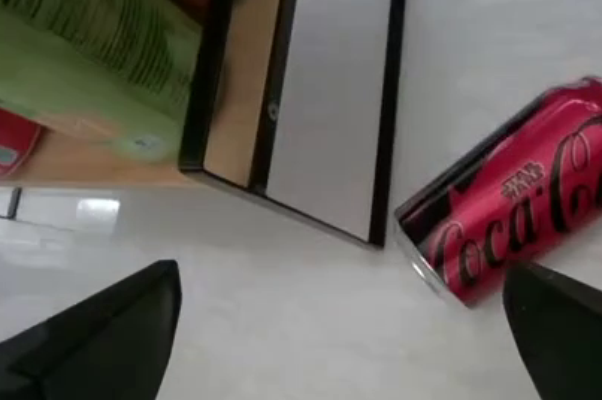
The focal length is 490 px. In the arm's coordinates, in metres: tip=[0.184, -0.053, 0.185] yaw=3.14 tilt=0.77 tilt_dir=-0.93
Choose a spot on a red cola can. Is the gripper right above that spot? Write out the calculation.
Red cola can: at (569, 157)
Going straight down, the gripper lands at: (477, 302)
Error right in the picture ≈ 0.047 m
Error up in the picture ≈ 0.063 m
Picture right, in the arm's axes = (cos(yaw), sin(yaw)) = (cos(3.14), sin(3.14)) = (-1.000, 0.002)
Picture up, in the arm's axes = (-sin(yaw), cos(yaw)) = (-0.002, -1.000)
Move = error right · picture right + error up · picture up = 0.047 · (-1.000, 0.002) + 0.063 · (-0.002, -1.000) = (-0.047, -0.063) m
New position = tip + move = (0.184, -0.053) + (-0.047, -0.063) = (0.137, -0.116) m
Length of the move = √((-0.047)² + (-0.063)²) = 0.079 m
Lined up (within 0.02 m)? 0.079 ≥ 0.02, so no
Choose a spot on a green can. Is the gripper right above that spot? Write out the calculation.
Green can: at (20, 17)
Going straight down, the gripper lands at: (477, 302)
Error right in the picture ≈ -0.084 m
Error up in the picture ≈ 0.076 m
Picture right, in the arm's axes = (cos(yaw), sin(yaw)) = (cos(3.14), sin(3.14)) = (-1.000, 0.002)
Picture up, in the arm's axes = (-sin(yaw), cos(yaw)) = (-0.002, -1.000)
Move = error right · picture right + error up · picture up = -0.084 · (-1.000, 0.002) + 0.076 · (-0.002, -1.000) = (0.084, -0.076) m
New position = tip + move = (0.184, -0.053) + (0.084, -0.076) = (0.268, -0.129) m
Length of the move = √(0.084² + (-0.076)²) = 0.113 m
Lined up (within 0.02 m)? 0.113 ≥ 0.02, so no
